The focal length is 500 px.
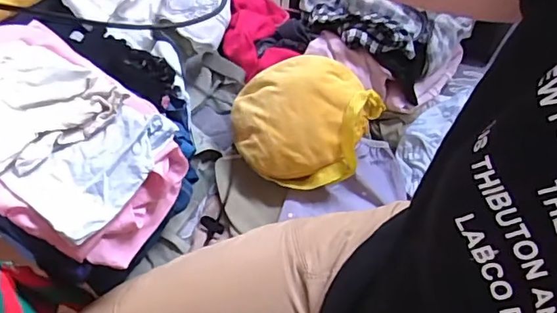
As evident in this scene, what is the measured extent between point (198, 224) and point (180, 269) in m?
0.12

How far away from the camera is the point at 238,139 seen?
69.9 cm

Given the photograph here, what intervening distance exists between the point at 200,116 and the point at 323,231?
0.32m

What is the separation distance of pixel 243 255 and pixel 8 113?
31.8 centimetres

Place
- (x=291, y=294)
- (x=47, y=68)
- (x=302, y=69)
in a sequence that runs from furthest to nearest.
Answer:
(x=302, y=69), (x=47, y=68), (x=291, y=294)

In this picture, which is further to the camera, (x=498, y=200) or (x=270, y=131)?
(x=270, y=131)

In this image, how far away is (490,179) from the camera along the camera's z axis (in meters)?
0.26

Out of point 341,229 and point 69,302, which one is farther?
point 69,302

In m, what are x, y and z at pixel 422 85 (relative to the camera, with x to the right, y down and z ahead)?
(0.214, -0.105, 0.742)

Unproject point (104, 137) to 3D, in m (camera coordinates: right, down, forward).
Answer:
(-0.199, -0.021, 0.572)

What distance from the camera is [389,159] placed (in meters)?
0.73

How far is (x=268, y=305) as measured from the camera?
54.1 cm

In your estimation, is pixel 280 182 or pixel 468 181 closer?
pixel 468 181

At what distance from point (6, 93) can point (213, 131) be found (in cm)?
28.7

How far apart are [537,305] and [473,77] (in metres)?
0.61

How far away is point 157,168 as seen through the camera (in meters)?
0.57

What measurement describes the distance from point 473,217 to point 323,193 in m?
0.42

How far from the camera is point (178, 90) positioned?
713 mm

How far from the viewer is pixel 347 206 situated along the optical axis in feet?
2.26

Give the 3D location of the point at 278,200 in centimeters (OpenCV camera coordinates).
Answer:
(0.0, 6.1, 68.7)

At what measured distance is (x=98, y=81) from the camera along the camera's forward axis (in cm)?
59.1

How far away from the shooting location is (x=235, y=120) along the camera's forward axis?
691 mm

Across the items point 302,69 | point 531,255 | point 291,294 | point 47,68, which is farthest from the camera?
point 302,69
